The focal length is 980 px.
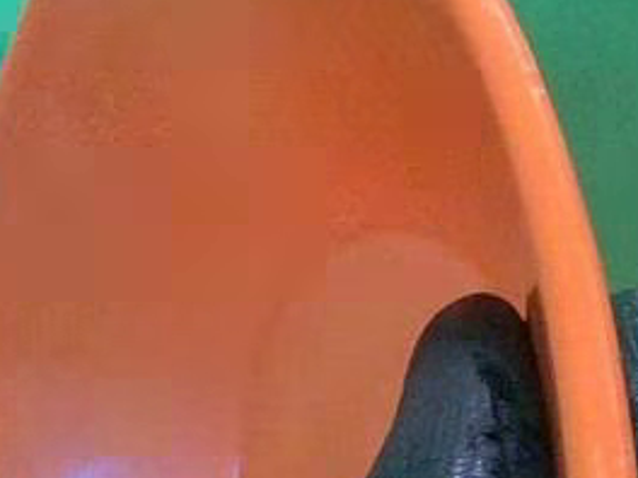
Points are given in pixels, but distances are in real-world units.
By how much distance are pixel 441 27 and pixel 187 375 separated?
118mm

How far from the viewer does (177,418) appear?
7.51 inches

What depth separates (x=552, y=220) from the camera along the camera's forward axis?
0.070 meters

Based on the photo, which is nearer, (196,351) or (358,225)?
(358,225)

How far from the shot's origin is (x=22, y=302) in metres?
0.199

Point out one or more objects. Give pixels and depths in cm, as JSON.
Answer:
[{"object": "orange bowl", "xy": [194, 411], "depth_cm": 18.8}]

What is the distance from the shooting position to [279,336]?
17.1 centimetres

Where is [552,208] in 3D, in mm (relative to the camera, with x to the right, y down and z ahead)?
(17, -2, 70)

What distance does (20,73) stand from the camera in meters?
0.174

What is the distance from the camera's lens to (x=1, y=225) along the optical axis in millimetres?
193

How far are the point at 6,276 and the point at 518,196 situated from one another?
5.73 inches

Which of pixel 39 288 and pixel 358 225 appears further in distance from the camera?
pixel 39 288

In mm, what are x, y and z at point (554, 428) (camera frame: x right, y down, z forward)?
(16, 13, 67)

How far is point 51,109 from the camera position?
0.577ft

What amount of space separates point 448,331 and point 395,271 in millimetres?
59

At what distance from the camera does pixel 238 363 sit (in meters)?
0.180
